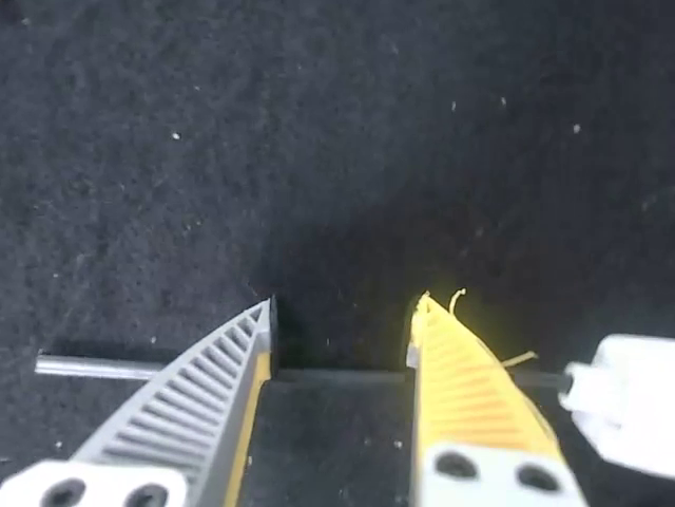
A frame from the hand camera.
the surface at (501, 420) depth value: 9 cm
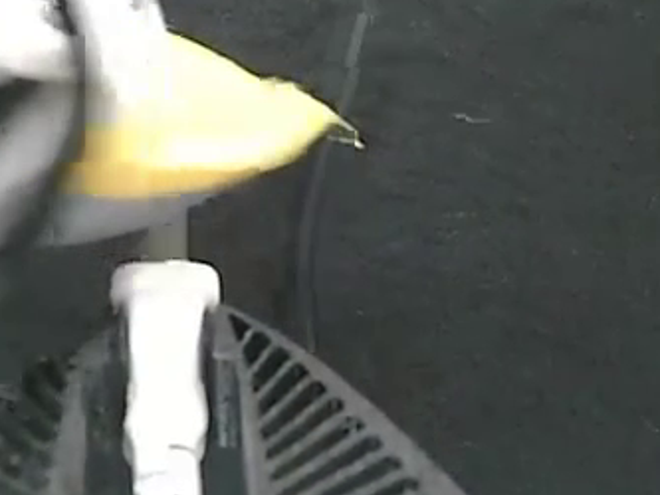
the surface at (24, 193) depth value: 9 cm
